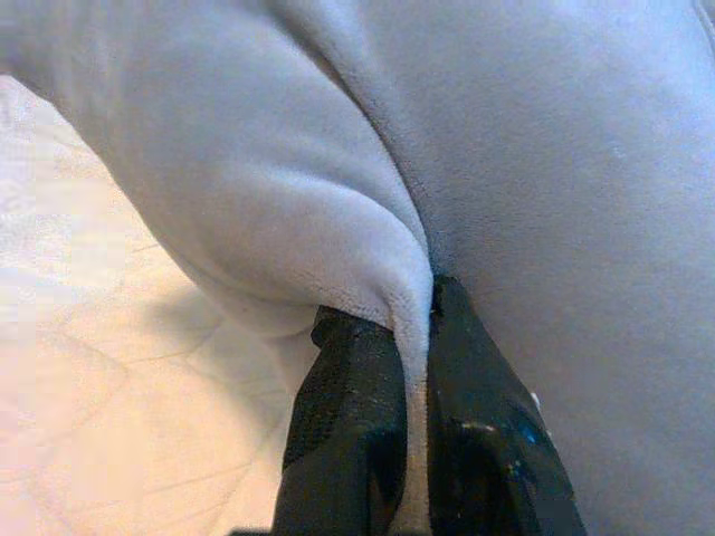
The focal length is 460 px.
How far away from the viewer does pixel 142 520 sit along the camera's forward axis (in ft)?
0.800

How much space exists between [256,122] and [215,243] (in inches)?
1.06

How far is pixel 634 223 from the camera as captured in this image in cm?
8.8

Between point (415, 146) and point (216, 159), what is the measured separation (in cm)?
3.9

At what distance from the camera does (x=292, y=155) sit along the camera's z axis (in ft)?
0.274

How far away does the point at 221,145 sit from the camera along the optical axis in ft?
0.292

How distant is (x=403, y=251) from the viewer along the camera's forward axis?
2.97 inches

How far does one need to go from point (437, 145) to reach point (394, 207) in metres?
0.016

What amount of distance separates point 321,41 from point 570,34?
0.047 meters

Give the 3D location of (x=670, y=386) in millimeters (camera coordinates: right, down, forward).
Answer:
(62, 23, 90)

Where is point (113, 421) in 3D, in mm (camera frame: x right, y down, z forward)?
(-153, 93, 280)

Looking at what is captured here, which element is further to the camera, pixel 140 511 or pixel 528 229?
pixel 140 511

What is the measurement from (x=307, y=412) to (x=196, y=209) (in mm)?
55

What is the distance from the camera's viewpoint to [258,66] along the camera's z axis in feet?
0.284

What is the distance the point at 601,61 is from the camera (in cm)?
8.5

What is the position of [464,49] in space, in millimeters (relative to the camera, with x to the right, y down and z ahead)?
(19, -41, 84)

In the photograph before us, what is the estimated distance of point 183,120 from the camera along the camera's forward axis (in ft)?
0.309

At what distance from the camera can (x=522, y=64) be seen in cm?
8.4

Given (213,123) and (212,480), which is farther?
(212,480)
